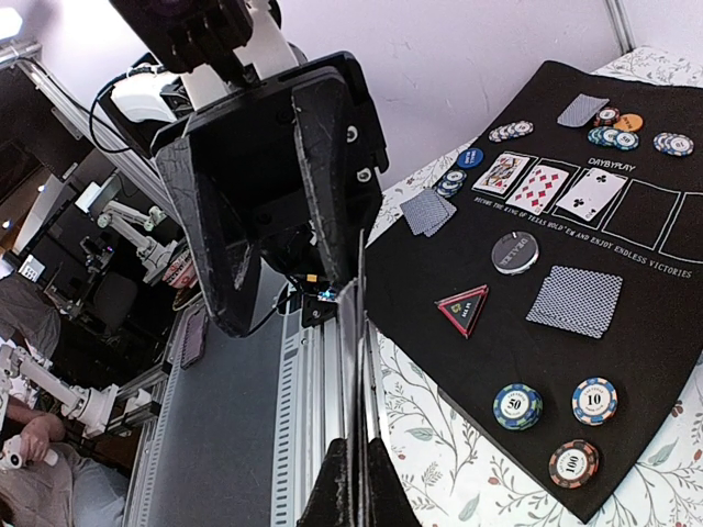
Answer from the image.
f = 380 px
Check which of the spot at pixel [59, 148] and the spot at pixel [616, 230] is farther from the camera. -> the spot at pixel [59, 148]
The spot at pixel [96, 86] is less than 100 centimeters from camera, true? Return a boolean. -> true
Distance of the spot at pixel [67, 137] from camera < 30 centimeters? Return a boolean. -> false
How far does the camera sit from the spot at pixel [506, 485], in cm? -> 27 centimeters
